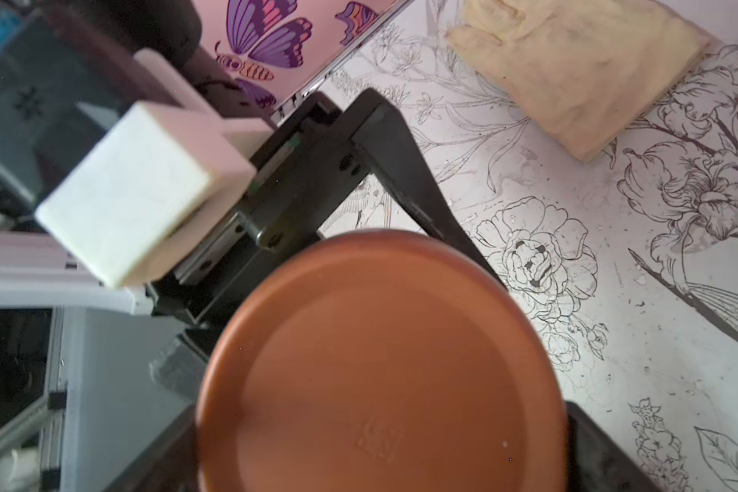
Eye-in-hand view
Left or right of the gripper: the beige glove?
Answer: right
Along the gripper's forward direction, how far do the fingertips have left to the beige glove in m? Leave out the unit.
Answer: 0.339
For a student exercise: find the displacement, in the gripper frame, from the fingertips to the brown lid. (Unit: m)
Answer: 0.000 to the right, 0.014 up, 0.007 back
